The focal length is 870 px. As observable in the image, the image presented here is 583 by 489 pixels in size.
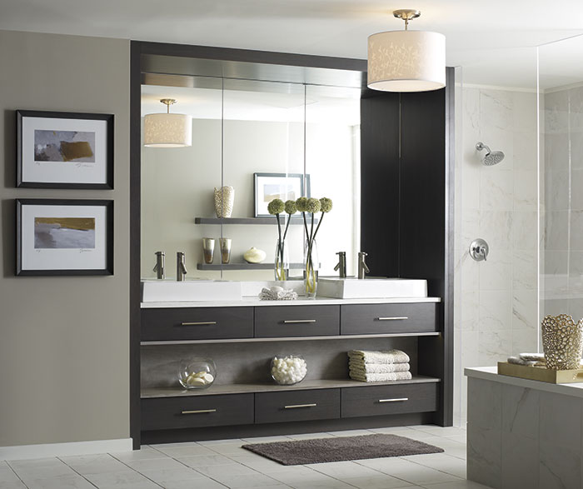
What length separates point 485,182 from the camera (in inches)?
220

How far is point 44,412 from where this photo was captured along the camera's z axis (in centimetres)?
446

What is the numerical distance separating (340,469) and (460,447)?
855 millimetres

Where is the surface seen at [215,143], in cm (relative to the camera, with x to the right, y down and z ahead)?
(-46, -61, 522)

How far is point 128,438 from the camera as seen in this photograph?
461 cm

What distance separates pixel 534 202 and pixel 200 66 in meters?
2.03

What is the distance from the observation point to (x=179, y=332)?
15.5 ft

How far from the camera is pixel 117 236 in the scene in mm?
4598

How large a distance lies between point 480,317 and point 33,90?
3091 millimetres

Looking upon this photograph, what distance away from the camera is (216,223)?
17.0 ft

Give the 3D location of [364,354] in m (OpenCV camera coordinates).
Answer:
(0.44, 0.66, 5.19)

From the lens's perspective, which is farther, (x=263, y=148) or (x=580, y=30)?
(x=263, y=148)

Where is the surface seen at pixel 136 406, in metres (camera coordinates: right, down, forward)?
(-0.83, 0.86, 4.64)

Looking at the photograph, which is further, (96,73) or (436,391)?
(436,391)

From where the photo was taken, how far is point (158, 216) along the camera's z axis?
5059mm

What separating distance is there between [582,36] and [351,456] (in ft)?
8.12

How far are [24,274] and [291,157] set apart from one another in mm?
1849

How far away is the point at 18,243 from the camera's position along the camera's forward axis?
439 centimetres

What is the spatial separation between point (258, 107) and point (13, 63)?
154 cm

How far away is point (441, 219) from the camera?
17.5 feet
